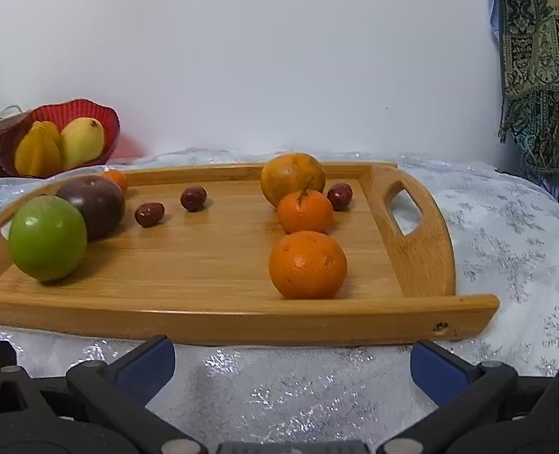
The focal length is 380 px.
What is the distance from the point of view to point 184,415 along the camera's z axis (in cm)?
15.2

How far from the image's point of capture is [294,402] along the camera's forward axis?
15.7 centimetres

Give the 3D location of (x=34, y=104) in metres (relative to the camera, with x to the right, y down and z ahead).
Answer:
(-0.527, -0.270, 0.664)

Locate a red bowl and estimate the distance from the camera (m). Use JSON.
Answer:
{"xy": [61, 139], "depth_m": 0.496}

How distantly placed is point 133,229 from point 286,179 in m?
0.135

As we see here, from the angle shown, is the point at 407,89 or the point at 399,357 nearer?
the point at 399,357

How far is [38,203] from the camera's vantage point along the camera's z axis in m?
0.218

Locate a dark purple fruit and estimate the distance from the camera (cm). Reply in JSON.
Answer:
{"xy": [94, 206], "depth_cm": 27.9}

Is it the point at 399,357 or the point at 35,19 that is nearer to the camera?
the point at 399,357

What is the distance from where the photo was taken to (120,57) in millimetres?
631

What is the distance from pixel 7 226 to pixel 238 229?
21.5 centimetres

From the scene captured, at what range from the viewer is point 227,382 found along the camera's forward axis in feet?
0.545

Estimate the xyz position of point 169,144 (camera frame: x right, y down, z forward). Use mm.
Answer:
(-212, -160, 702)

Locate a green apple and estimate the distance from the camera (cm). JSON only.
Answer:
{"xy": [48, 237], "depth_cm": 21.1}

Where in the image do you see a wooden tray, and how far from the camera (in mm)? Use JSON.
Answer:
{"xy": [217, 313], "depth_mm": 174}

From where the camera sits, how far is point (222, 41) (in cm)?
62.0

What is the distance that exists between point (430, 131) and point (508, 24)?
0.270 m

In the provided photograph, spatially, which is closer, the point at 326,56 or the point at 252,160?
the point at 252,160

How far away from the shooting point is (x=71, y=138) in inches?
19.51

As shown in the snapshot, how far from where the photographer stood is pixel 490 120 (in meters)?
0.650

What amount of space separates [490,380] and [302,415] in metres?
0.097
